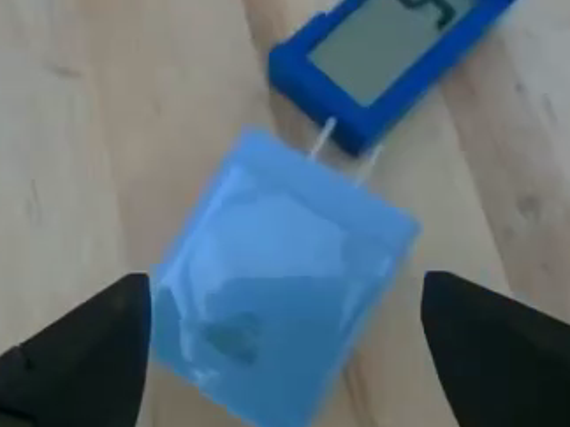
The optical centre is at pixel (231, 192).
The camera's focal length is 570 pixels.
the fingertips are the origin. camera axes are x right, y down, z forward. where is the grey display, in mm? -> (33, -62, 40)
